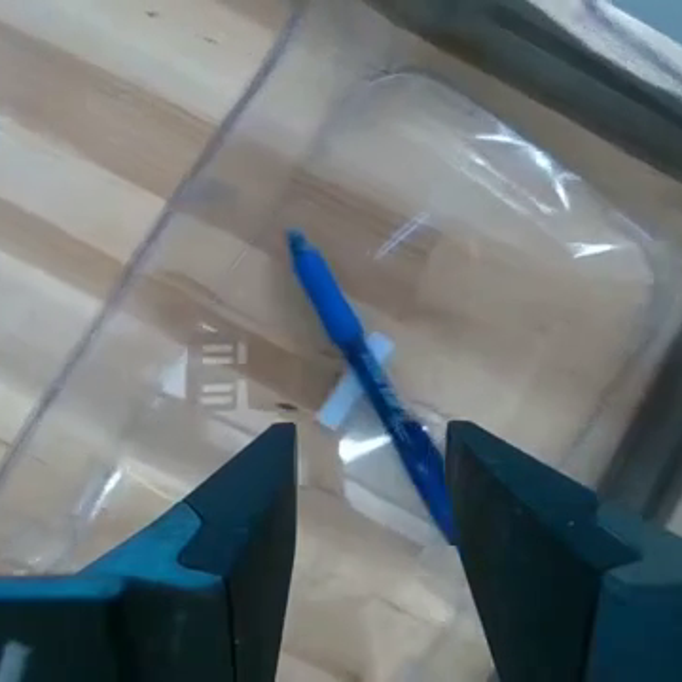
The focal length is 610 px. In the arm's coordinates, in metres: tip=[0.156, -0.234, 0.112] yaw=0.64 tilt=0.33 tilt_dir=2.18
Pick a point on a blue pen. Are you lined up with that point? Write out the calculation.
Blue pen: at (370, 374)
Spot straight below the gripper: (346, 381)
Gap right in the image ≈ 0.009 m
Gap up in the image ≈ 0.003 m
Image right, in the arm's axes = (cos(yaw), sin(yaw)) = (cos(0.64), sin(0.64)) = (0.802, 0.597)
Image up, in the arm's axes = (-sin(yaw), cos(yaw)) = (-0.597, 0.802)
Move = gap right * image right + gap up * image up = 0.009 * (0.802, 0.597) + 0.003 * (-0.597, 0.802) = (0.005, 0.008) m
New position = tip + move = (0.156, -0.234) + (0.005, 0.008) = (0.161, -0.226) m
Length of the move = sqrt(0.005^2 + 0.008^2) = 0.009 m
Lined up (within 0.02 m)? 0.009 < 0.02, so yes
